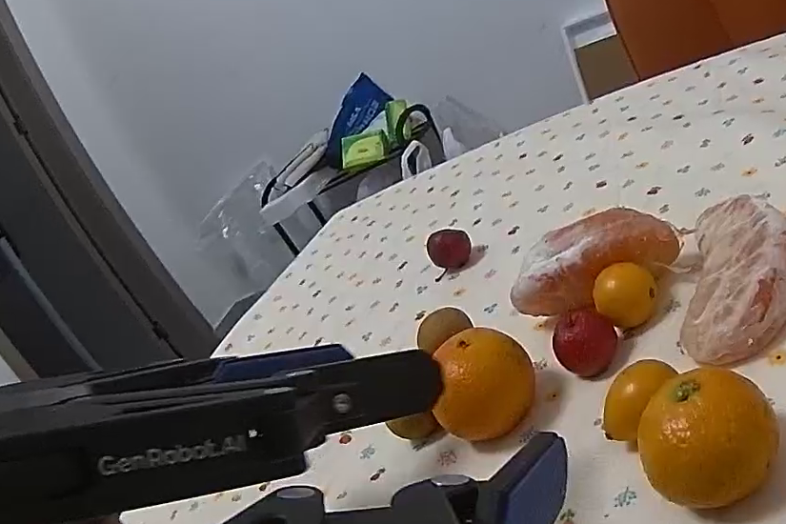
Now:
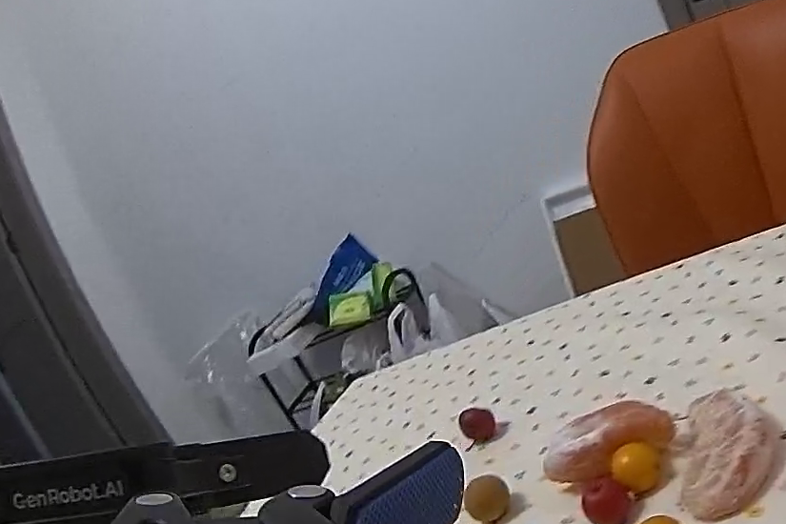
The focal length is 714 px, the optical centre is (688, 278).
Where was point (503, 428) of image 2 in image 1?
[479, 253]
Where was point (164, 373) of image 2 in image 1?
[180, 235]
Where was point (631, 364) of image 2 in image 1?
[633, 172]
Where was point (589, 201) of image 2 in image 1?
[610, 27]
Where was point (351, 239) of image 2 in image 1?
[363, 79]
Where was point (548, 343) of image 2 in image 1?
[541, 155]
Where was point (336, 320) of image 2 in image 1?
[350, 162]
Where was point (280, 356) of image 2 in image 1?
[294, 204]
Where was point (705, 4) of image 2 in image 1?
out of view
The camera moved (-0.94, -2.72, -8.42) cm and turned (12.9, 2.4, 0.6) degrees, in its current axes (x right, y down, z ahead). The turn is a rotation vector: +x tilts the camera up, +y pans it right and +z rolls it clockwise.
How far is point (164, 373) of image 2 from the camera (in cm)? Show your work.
Same point in image 1: (180, 235)
Lens distortion: too large to triangulate
Estimated depth ≈ 233.8 cm
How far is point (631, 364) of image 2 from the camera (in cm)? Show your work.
Same point in image 1: (633, 172)
Lens distortion: small
Corrected for the turn = (633, 172) rotated by (-12.9, -2.4, -0.6) degrees = (603, 334)
Parallax in y = 334 − 364 = -30 px
Pixels from centre = 334 − 278 = 56 px
Depth = (focal length × move down − pixels from centre × move ahead) ÷ parallax = (714 × (-2.72) − 56 × (-8.42)) ÷ (-30) = (-1942.08 − (-471.52)) ÷ (-30) = -1470.56 ÷ (-30) = 49.0 cm
